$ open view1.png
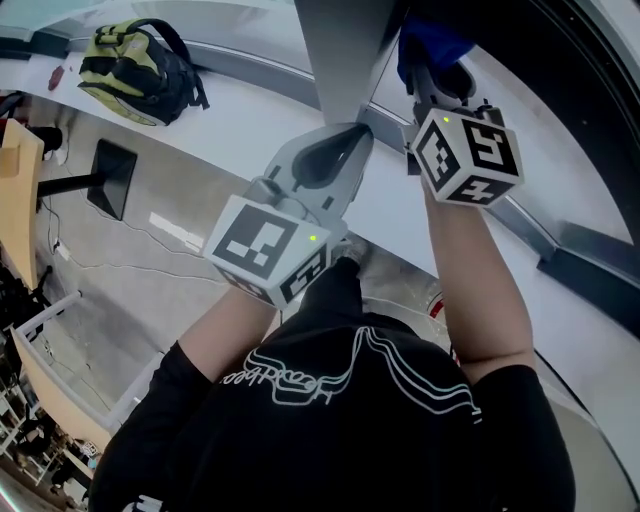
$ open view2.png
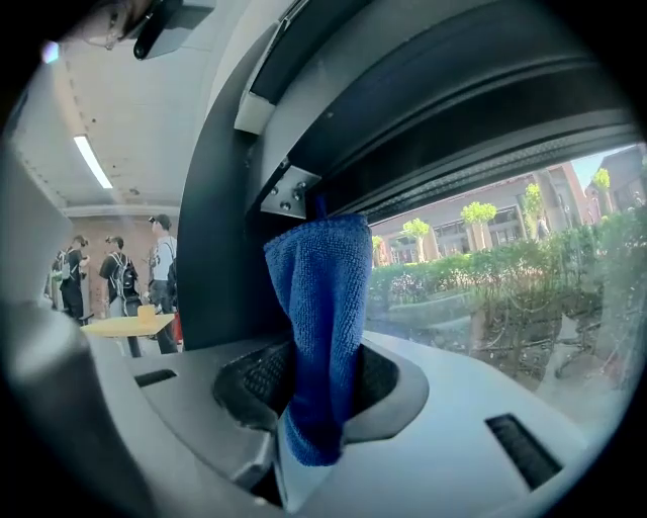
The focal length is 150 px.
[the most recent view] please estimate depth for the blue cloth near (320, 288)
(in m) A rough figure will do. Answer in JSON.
{"result_m": 0.08}
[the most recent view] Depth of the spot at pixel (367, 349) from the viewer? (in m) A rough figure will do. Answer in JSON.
{"result_m": 0.07}
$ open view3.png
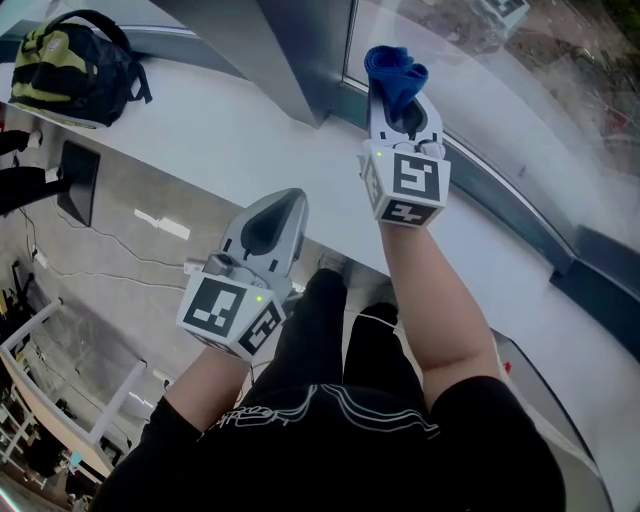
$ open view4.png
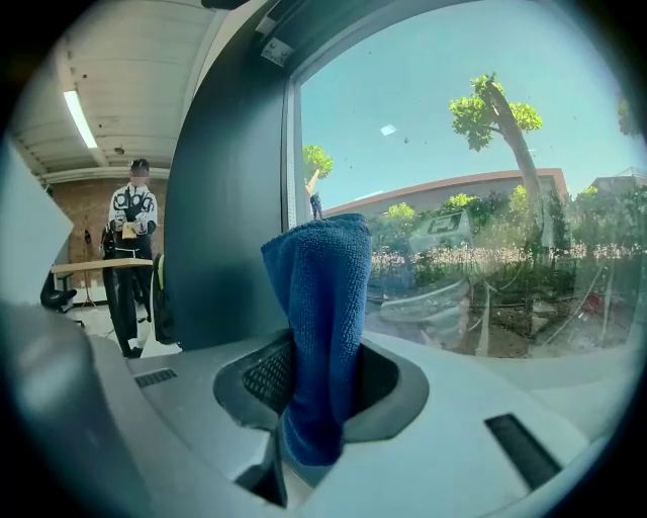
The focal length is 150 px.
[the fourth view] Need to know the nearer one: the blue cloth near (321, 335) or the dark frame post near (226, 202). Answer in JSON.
{"result": "blue cloth"}
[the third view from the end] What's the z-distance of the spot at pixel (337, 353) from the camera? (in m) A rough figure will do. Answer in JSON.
{"result_m": 0.07}
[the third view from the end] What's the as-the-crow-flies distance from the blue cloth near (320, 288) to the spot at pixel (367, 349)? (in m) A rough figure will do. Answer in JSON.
{"result_m": 0.04}
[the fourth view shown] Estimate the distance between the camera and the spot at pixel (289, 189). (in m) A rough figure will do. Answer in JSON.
{"result_m": 0.17}
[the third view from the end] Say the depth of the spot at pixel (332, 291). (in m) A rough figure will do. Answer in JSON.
{"result_m": 0.08}
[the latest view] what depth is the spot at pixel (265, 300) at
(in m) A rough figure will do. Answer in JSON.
{"result_m": 0.15}
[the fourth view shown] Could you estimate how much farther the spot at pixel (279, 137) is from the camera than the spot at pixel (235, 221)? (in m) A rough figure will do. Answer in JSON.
{"result_m": 0.03}
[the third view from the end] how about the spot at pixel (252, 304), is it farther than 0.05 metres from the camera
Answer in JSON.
{"result": true}
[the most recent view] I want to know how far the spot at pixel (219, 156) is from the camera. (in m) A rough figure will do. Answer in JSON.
{"result_m": 0.11}
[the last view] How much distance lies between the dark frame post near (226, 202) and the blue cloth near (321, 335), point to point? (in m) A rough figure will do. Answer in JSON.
{"result_m": 0.13}
